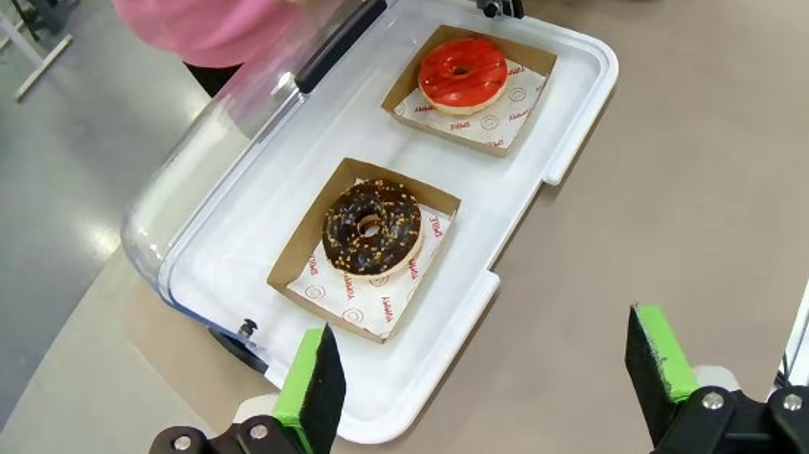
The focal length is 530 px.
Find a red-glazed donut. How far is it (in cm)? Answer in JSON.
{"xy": [463, 73], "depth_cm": 54.2}
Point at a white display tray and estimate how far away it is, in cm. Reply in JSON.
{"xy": [213, 274], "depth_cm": 48.8}
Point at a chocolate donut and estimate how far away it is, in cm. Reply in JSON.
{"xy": [372, 235], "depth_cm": 45.6}
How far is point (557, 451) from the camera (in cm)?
37.1
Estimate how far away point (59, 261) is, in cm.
161.4
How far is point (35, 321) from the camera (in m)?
1.488
